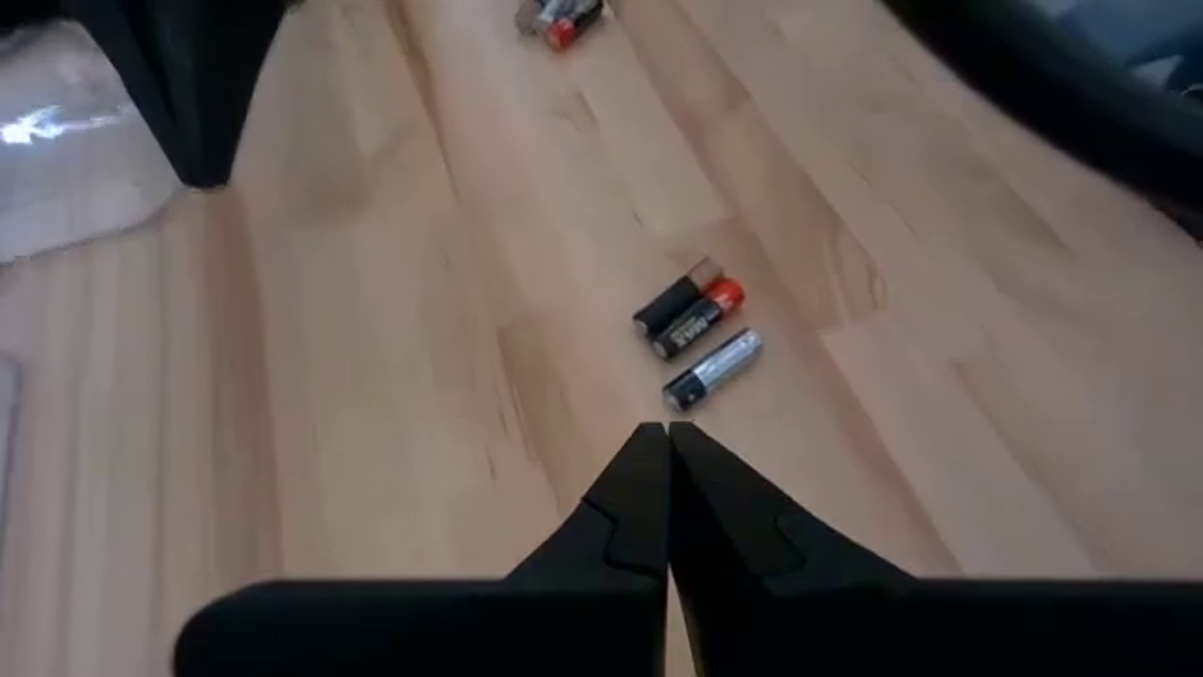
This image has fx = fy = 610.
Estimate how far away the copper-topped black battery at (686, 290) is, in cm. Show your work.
True size ~ 4.9 cm
Opposite edges: (638, 332), (715, 266)
Size in the image = sqrt((715 - 638)**2 + (332 - 266)**2) = 101 px
Distance = focal length * true size / size in the image = 610 * 4.9 / 101 = 29.6 cm
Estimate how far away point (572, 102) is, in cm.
36.9
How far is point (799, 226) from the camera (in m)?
0.313
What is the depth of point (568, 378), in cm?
28.0
